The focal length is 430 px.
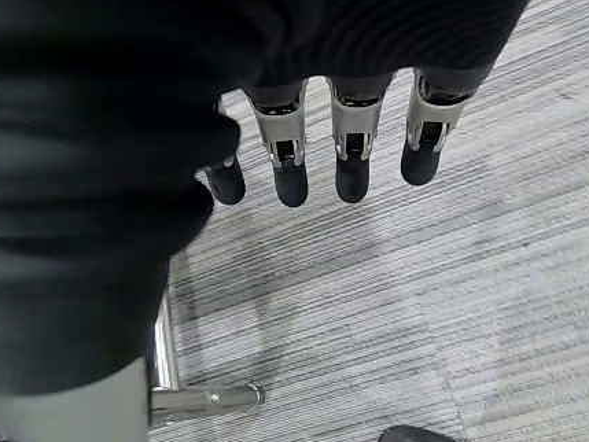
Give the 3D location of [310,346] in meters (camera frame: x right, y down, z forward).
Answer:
(0.024, 0.183, 0.616)

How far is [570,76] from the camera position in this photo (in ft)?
1.962

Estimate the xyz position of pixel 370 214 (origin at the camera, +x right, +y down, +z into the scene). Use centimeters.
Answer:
(11.1, -0.8, 63.4)

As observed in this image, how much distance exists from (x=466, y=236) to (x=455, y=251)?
0.083 ft

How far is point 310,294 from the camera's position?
635mm

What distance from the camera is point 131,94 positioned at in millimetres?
51

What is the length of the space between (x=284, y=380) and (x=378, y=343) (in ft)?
0.482

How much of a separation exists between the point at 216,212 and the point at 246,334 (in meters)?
0.205

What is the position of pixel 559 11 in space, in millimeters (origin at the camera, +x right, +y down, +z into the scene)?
(376, -296, 626)

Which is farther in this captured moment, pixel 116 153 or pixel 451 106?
pixel 451 106

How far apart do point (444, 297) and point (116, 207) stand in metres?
0.576

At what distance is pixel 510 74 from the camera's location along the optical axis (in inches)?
24.58

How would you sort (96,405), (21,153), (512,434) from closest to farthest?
(21,153), (96,405), (512,434)

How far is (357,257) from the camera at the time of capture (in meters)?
0.625

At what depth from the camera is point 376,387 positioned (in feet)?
1.888

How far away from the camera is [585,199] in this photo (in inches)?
21.73

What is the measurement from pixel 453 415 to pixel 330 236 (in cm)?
29.2

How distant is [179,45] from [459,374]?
589mm

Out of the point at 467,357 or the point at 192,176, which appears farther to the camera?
the point at 467,357

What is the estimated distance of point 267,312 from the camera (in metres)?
0.650

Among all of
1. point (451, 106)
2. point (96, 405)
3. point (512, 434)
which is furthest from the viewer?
point (512, 434)

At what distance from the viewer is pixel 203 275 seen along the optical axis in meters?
0.700

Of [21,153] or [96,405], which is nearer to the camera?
[21,153]
